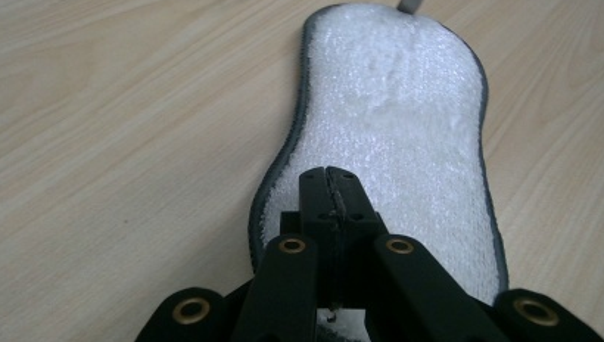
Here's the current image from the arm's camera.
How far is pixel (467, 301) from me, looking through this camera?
0.054 m
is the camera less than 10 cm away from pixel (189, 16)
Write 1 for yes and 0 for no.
0
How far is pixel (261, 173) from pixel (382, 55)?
0.088 m
